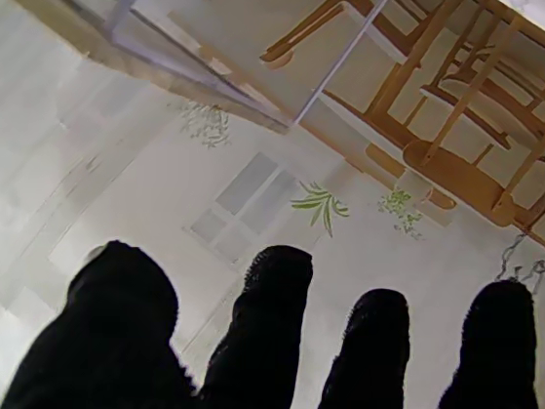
**Question:** Not the pixel distance, the real one: how far is the spot at pixel (28, 117) from the spot at pixel (439, 227)?
**Answer:** 58.0 centimeters.

**Question:** Compute the depth of the spot at pixel (320, 193) in camera coordinates.
**Answer:** 71.8 centimeters.

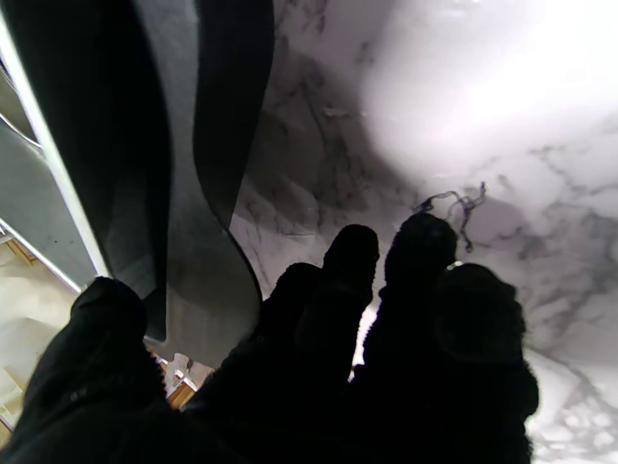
**Question:** Not the pixel distance, the real one: how far is the spot at pixel (385, 75) from the spot at pixel (599, 80)?
**Answer:** 4.7 centimeters.

**Question:** Compute the depth of the spot at pixel (428, 90) in camera coordinates.
**Answer:** 10.1 centimeters.

